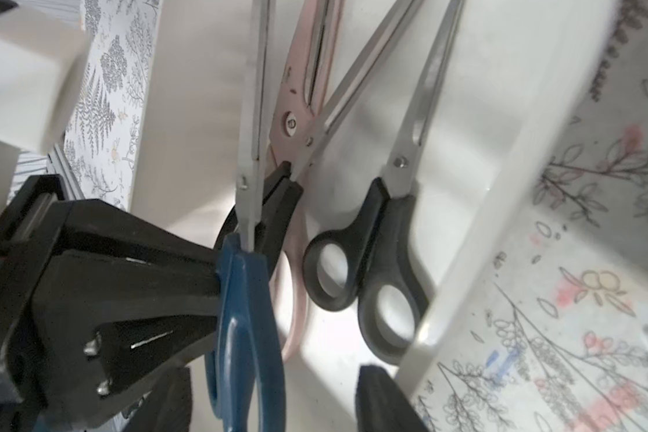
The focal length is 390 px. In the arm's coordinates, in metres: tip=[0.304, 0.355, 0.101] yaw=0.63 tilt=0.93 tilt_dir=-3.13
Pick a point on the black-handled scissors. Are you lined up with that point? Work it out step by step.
Black-handled scissors: pixel (373, 243)
Spot straight below the gripper: (431, 310)
Error right in the picture ≈ -0.023 m
Error up in the picture ≈ 0.021 m
Picture right, in the arm's axes = (cos(yaw), sin(yaw)) = (cos(0.63), sin(0.63)) = (0.808, 0.589)
Picture up, in the arm's axes = (-sin(yaw), cos(yaw)) = (-0.589, 0.808)
Move = error right × picture right + error up × picture up = -0.023 × (0.808, 0.589) + 0.021 × (-0.589, 0.808) = (-0.031, 0.003) m
Goal = tip + move = (0.304, 0.355) + (-0.031, 0.003) = (0.273, 0.358) m
Length of the move = √((-0.031)² + 0.003²) = 0.031 m
Lined up (within 0.02 m)? 0.031 ≥ 0.02, so no
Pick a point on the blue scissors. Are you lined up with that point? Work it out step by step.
Blue scissors: pixel (245, 362)
Spot straight below the gripper: (431, 310)
Error right in the picture ≈ -0.028 m
Error up in the picture ≈ -0.007 m
Picture right, in the arm's axes = (cos(yaw), sin(yaw)) = (cos(0.63), sin(0.63)) = (0.808, 0.589)
Picture up, in the arm's axes = (-sin(yaw), cos(yaw)) = (-0.589, 0.808)
Move = error right × picture right + error up × picture up = -0.028 × (0.808, 0.589) + (-0.007) × (-0.589, 0.808) = (-0.019, -0.022) m
Goal = tip + move = (0.304, 0.355) + (-0.019, -0.022) = (0.285, 0.333) m
Length of the move = √((-0.019)² + (-0.022)²) = 0.029 m
Lined up (within 0.02 m)? 0.029 ≥ 0.02, so no
